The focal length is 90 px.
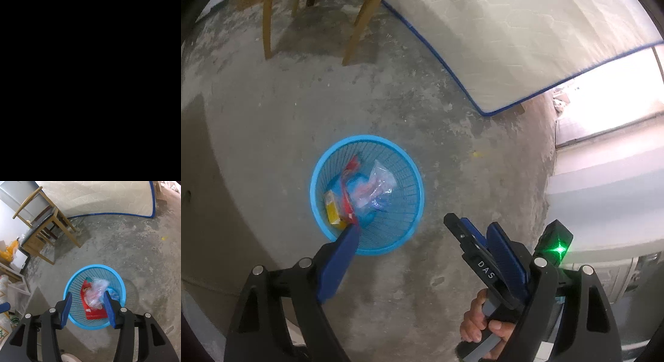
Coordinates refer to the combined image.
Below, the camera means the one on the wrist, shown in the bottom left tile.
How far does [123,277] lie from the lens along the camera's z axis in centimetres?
48.4

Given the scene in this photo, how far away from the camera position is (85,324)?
288 millimetres

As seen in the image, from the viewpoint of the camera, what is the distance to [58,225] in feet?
1.74

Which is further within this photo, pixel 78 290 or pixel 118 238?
pixel 118 238

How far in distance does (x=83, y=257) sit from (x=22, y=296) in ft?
3.34

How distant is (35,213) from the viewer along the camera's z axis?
976 millimetres

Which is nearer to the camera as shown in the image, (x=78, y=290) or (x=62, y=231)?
(x=78, y=290)

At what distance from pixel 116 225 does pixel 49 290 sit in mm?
871

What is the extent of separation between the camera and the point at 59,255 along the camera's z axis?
872mm

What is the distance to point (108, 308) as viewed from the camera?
0.308 feet

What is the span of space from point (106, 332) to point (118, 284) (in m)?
0.30

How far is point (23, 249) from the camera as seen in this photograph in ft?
3.33

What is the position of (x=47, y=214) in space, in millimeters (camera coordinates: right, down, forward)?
(-331, -447, 496)

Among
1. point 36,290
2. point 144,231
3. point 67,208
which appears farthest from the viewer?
point 67,208

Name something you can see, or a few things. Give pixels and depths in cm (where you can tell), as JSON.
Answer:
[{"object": "orange bag", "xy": [10, 250]}, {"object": "red wrapper", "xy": [96, 314]}, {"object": "clear plastic bag", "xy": [96, 291]}, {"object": "wooden chair", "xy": [43, 223], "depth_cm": 46.5}, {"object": "small yellow scrap", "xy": [164, 238]}]

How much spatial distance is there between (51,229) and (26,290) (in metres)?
1.10

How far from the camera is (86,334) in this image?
0.43 metres

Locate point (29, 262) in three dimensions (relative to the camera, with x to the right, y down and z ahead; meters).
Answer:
(-1.094, -0.169, 1.267)
